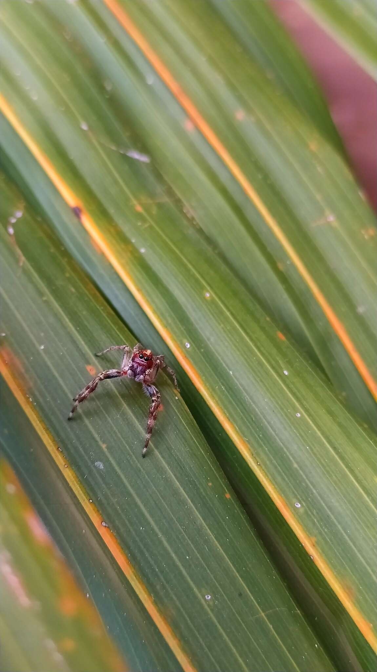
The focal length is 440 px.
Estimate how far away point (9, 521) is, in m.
0.032
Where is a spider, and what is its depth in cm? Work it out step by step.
Location: (136, 371)
Endpoints: (74, 396), (172, 369)
Size in pixels = √((172 - 74)² + (396 - 369)²) = 102 px
Real size ≈ 1.3 cm
Distance from the camera = focal length × real size / size in pixels = 440 × 1.3 / 102 = 5.6 cm
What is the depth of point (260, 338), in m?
0.059
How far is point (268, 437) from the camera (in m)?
0.054
